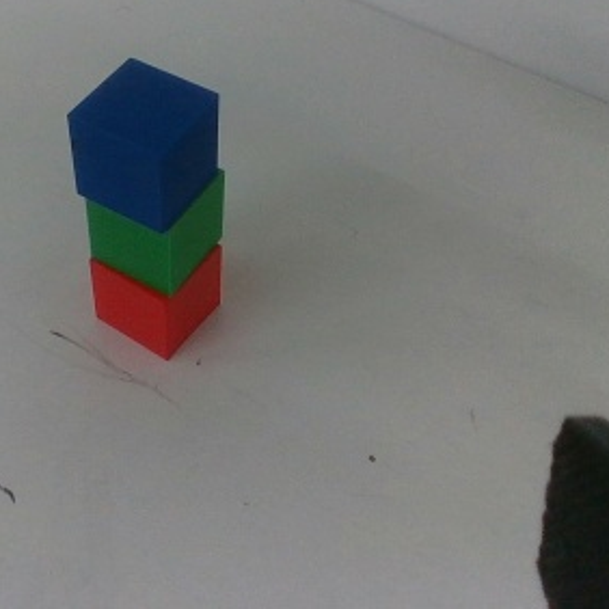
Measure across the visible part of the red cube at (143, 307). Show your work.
Physical span ≈ 6.8 cm
Edges: (97, 312), (220, 299)
Apparent span = √((220 - 97)² + (312 - 299)²) = 124 px
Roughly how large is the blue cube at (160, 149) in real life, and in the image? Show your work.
Physical span ≈ 7.5 cm
Edges: (73, 110), (215, 175)
Apparent span = √((215 - 73)² + (175 - 110)²) = 156 px
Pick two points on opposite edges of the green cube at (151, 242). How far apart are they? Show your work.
Physical span ≈ 6.6 cm
Edges: (94, 256), (220, 227)
Apparent span = √((220 - 94)² + (256 - 227)²) = 129 px
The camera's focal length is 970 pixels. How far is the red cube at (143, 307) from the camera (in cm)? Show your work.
Distance = focal length · physical span / apparent span = 970 · 6.8 / 124 = 53.2 cm
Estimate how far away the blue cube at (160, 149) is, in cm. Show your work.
Distance = focal length · physical span / apparent span = 970 · 7.5 / 156 = 46.6 cm
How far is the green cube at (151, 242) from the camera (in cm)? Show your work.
Distance = focal length · physical span / apparent span = 970 · 6.6 / 129 = 49.6 cm
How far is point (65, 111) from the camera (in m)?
0.67
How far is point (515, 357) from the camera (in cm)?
53.2
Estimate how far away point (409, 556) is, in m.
0.46
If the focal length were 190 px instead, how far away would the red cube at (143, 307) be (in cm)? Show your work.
Distance = focal length · physical span / apparent span = 190 · 6.8 / 124 = 10.4 cm
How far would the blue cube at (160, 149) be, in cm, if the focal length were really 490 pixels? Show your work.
Distance = focal length · physical span / apparent span = 490 · 7.5 / 156 = 23.6 cm
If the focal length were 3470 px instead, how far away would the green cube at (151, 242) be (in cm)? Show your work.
Distance = focal length · physical span / apparent span = 3470 · 6.6 / 129 = 177.5 cm
